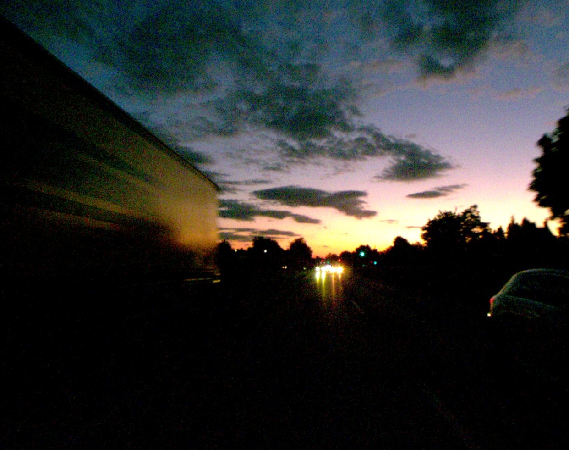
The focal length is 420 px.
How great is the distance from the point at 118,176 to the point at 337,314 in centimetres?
827

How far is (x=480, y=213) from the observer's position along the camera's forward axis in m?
61.3

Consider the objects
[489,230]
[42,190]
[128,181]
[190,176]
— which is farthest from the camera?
[489,230]

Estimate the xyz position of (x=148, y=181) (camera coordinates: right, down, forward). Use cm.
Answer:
(-239, -75, 783)

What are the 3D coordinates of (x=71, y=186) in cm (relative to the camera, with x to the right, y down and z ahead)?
(-261, -44, 552)

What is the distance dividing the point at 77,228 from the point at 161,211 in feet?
9.02

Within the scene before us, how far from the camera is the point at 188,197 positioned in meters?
10.1

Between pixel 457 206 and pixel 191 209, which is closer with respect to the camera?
pixel 191 209

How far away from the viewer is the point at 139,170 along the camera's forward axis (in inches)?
291

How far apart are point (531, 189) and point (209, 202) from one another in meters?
28.3

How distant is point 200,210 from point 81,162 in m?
5.32

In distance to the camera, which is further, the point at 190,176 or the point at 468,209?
the point at 468,209

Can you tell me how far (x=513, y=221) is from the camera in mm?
60405

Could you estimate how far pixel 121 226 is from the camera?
262 inches

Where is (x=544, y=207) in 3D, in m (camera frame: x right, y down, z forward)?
(21.18, -1.52, 32.48)

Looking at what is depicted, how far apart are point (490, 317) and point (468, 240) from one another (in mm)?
55065

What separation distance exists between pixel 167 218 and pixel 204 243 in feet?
8.46

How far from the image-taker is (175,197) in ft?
30.1

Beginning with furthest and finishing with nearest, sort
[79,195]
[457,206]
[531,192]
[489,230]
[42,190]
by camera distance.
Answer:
[457,206]
[489,230]
[531,192]
[79,195]
[42,190]

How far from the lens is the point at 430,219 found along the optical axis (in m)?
71.3

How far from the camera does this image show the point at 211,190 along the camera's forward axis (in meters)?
12.0

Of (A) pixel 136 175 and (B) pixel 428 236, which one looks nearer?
(A) pixel 136 175

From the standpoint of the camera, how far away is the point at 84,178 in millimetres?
5810
